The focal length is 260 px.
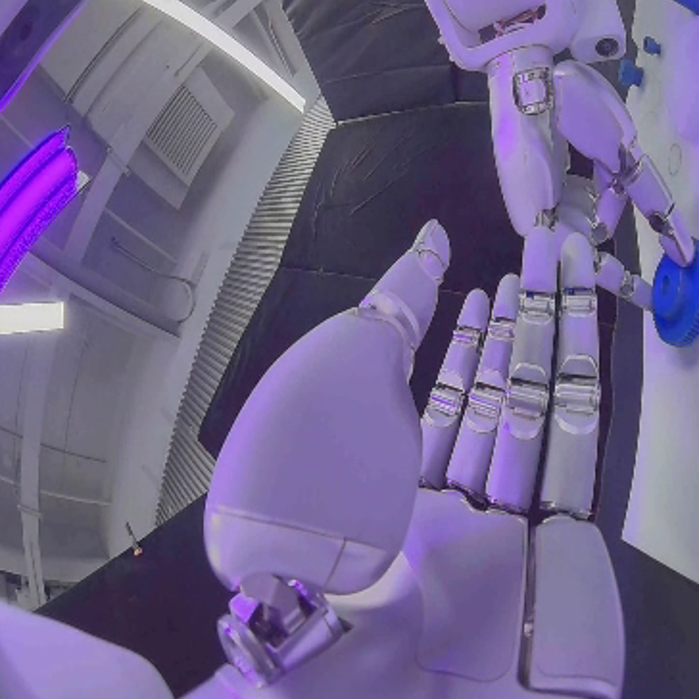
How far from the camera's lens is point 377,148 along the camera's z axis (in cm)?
105.3

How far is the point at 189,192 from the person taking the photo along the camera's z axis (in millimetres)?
1549

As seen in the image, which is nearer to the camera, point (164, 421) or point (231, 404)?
point (231, 404)

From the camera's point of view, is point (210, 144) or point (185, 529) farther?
point (210, 144)

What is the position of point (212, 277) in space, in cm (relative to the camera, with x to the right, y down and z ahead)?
(-89.9, -36.2, 157.0)

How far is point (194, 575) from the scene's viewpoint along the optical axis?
1.893 feet

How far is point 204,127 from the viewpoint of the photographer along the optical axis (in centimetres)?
145.5

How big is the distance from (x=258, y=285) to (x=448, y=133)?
3.443 ft

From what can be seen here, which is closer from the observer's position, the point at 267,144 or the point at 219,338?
the point at 219,338

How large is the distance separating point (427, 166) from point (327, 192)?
48.2cm

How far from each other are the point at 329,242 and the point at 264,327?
0.402m

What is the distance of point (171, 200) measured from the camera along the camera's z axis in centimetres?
147.3

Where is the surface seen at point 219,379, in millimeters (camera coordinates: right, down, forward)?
(-662, 122, 1258)

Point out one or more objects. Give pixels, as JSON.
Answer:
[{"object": "gear", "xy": [684, 298]}]

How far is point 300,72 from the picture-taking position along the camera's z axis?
1916 mm

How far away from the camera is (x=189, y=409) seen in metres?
1.360

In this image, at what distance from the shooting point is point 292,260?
1.149 m

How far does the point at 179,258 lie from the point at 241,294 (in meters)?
0.640
